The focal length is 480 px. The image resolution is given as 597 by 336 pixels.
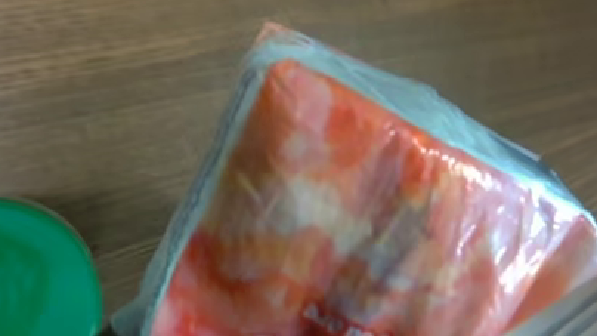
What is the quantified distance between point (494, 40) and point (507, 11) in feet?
0.099

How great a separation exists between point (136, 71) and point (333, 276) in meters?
0.201

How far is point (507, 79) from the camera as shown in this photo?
1.172ft

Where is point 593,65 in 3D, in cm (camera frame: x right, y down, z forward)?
(24.6, -8.6, 40.8)

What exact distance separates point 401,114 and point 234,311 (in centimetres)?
3.4

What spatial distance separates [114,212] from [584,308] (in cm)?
35.3

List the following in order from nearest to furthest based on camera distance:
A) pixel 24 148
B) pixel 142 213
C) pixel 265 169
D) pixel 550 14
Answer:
pixel 265 169 < pixel 24 148 < pixel 142 213 < pixel 550 14

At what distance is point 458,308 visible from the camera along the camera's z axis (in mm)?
63

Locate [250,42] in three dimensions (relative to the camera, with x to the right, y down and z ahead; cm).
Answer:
(-2.7, -7.0, 26.4)

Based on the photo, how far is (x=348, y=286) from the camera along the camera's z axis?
0.063 meters

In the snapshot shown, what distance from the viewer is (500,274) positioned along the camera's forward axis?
64 mm

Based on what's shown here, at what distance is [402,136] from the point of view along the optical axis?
6.1 cm

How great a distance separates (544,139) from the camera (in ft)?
1.216

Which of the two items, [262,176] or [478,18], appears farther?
[478,18]

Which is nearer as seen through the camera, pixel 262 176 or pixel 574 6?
pixel 262 176

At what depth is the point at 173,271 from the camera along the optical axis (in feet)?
0.211

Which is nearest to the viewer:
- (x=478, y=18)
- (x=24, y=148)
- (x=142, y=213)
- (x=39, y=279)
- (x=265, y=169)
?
(x=265, y=169)

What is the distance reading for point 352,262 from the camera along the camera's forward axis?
6.2 cm

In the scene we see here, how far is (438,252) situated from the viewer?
0.062m

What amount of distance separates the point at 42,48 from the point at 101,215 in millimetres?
82

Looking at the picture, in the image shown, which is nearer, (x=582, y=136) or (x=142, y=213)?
(x=142, y=213)

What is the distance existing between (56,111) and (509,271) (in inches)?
8.25

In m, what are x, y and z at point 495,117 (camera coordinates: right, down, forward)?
(0.141, -0.036, 0.348)
